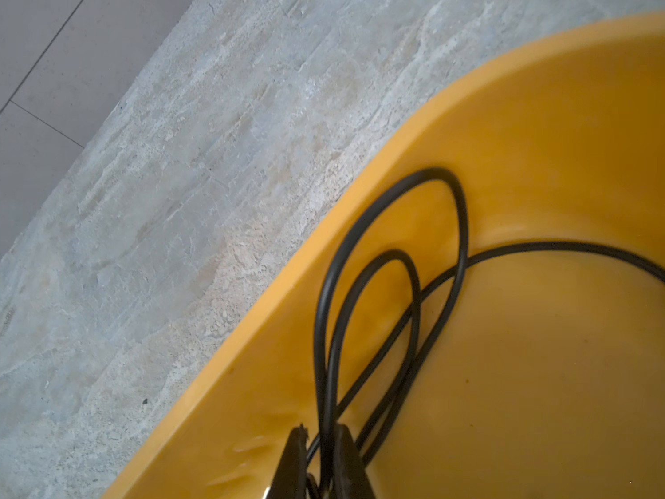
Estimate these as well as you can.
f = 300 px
Query: Range to the surface at (494, 5)? Use centimetres.
Result: About 16.2 cm.
Query: Work out how far the surface at (601, 201) is from the camera's viewpoint. Use centimetres.
Result: Roughly 8.8 cm from the viewpoint.
Query: Which is farther out, the surface at (104, 126) or the surface at (392, 30)?
Result: The farther one is the surface at (104, 126).
Query: Distance of the surface at (601, 252) from the lens? Use centimetres.
Result: Around 9.9 cm.
